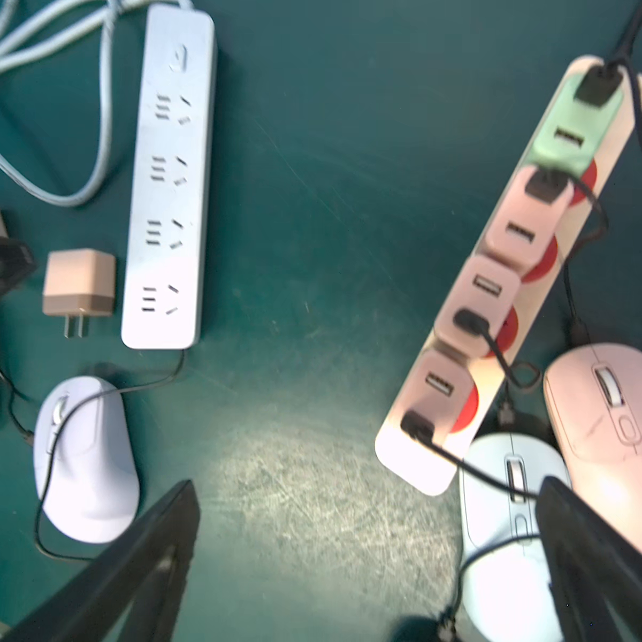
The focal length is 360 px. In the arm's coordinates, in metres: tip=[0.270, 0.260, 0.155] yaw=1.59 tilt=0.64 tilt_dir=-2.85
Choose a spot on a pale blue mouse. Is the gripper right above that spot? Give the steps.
Pale blue mouse: pixel (495, 585)
Where the gripper would land: (408, 431)
Error right in the image ~ 0.044 m
Error up in the image ~ -0.072 m
Image right, in the arm's axes = (cos(yaw), sin(yaw)) = (cos(1.59), sin(1.59)) = (-0.019, 1.000)
Image up, in the arm's axes = (-sin(yaw), cos(yaw)) = (-1.000, -0.019)
Move = error right * image right + error up * image up = 0.044 * (-0.019, 1.000) + (-0.072) * (-1.000, -0.019) = (0.071, 0.045) m
Goal = tip + move = (0.270, 0.260) + (0.071, 0.045) = (0.341, 0.305) m
Length of the move = sqrt(0.071**2 + 0.045**2) = 0.084 m
Lined up (within 0.02 m)? 0.084 >= 0.02, so no
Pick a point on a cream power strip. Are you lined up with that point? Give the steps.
Cream power strip: pixel (413, 473)
Where the gripper would land: (408, 431)
Error right in the image ~ 0.003 m
Error up in the image ~ -0.022 m
Image right, in the arm's axes = (cos(yaw), sin(yaw)) = (cos(1.59), sin(1.59)) = (-0.019, 1.000)
Image up, in the arm's axes = (-sin(yaw), cos(yaw)) = (-1.000, -0.019)
Move = error right * image right + error up * image up = 0.003 * (-0.019, 1.000) + (-0.022) * (-1.000, -0.019) = (0.022, 0.003) m
Goal = tip + move = (0.270, 0.260) + (0.022, 0.003) = (0.292, 0.263) m
Length of the move = sqrt(0.022**2 + 0.003**2) = 0.022 m
Lined up (within 0.02 m)? 0.022 >= 0.02, so no
